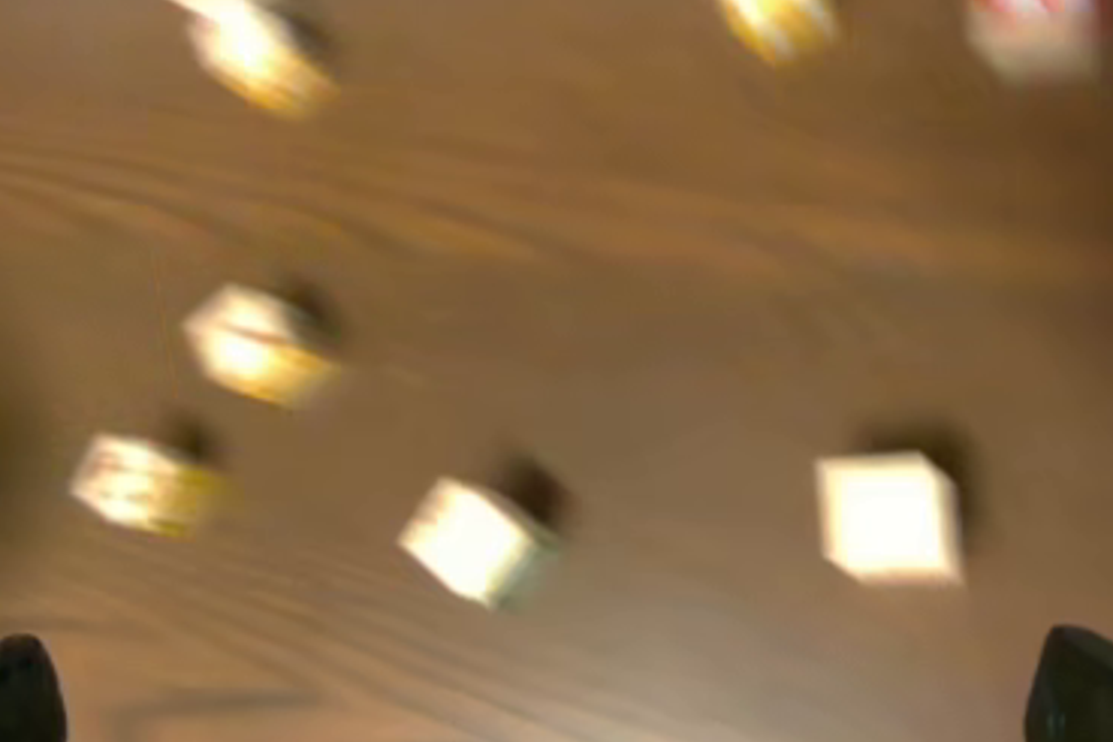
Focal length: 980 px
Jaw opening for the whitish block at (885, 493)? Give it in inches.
about 1.4 inches
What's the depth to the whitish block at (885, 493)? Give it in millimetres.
about 282 millimetres
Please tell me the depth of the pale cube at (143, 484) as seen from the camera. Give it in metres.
about 0.404 metres
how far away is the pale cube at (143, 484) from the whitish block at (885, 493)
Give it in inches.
about 11.4 inches
